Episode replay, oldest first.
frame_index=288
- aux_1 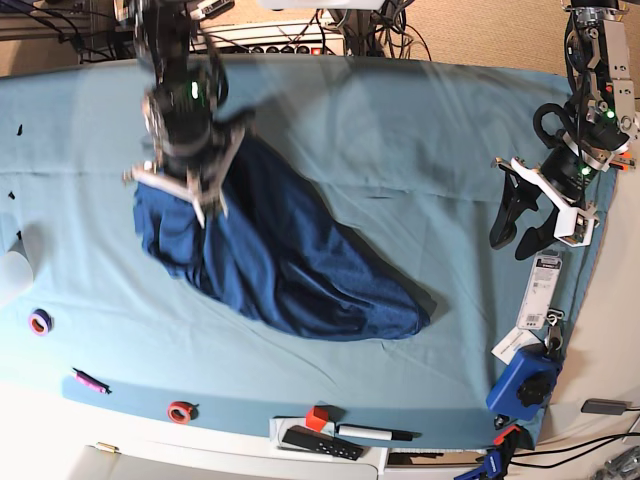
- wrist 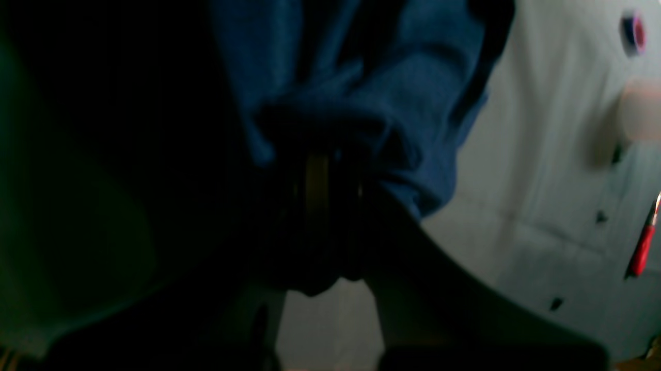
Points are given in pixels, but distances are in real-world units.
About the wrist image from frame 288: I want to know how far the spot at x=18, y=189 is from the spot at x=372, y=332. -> 22 cm
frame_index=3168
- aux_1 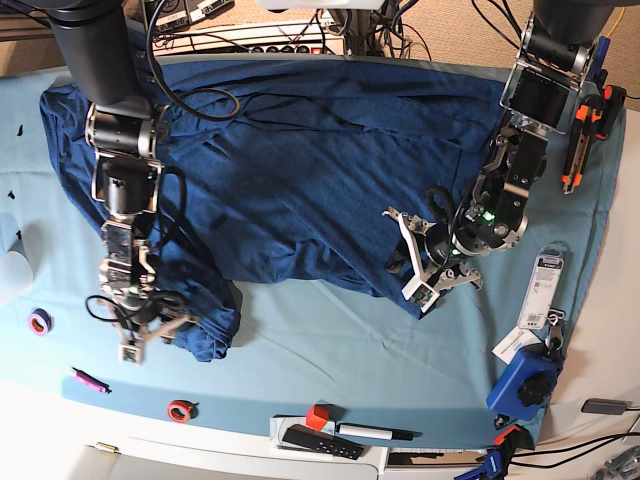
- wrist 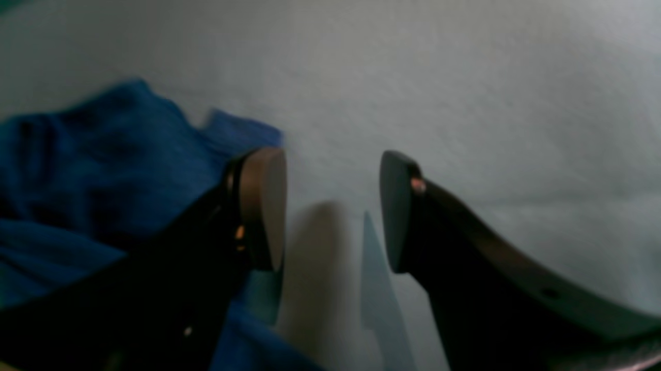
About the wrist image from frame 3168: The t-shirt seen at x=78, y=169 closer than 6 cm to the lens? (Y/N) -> N
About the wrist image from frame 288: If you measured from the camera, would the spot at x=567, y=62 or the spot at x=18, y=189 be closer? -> the spot at x=18, y=189
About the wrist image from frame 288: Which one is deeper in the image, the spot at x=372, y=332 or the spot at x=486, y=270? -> the spot at x=486, y=270
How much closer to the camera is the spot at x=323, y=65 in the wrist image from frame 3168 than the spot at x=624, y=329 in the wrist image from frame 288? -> 29 cm
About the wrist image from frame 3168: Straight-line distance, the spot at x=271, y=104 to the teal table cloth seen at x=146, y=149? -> 6 cm
